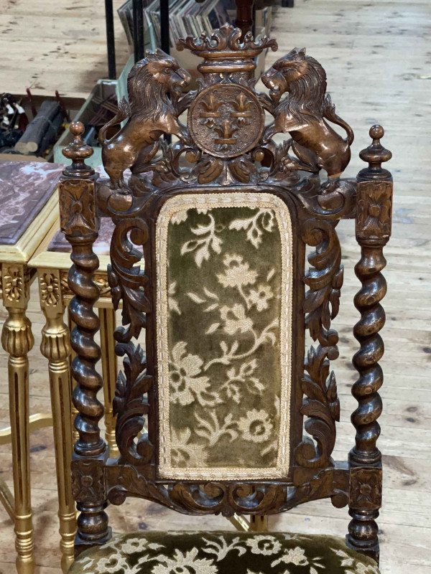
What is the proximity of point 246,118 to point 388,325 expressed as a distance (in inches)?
70.1

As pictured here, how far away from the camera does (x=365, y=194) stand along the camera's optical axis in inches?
45.6

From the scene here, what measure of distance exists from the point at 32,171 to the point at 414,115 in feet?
10.1

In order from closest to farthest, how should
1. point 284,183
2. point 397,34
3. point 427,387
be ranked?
point 284,183, point 427,387, point 397,34

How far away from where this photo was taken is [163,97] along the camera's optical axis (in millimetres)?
1126

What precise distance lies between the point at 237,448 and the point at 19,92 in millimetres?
3346

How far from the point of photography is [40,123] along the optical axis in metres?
3.71

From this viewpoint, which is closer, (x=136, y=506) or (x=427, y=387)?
(x=136, y=506)

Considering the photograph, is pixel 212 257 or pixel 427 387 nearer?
pixel 212 257

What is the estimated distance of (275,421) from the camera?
127 centimetres

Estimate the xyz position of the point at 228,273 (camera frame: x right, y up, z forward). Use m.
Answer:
(0.02, 0.02, 1.19)

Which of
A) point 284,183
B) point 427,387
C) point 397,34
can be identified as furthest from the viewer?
point 397,34

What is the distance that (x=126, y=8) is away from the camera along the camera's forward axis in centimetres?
438

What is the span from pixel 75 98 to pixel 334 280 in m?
3.11

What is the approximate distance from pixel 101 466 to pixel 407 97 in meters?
3.93

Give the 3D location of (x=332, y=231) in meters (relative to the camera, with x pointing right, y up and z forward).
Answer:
(0.16, 0.08, 1.18)

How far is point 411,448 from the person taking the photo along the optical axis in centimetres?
223

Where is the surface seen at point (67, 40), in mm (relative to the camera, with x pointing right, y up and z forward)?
(-880, 1471, 5215)

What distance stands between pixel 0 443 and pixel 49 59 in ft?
10.6

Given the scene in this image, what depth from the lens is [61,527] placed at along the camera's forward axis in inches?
69.8

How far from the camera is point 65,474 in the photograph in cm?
172

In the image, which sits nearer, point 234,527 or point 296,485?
point 296,485

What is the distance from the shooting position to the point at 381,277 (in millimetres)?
1209
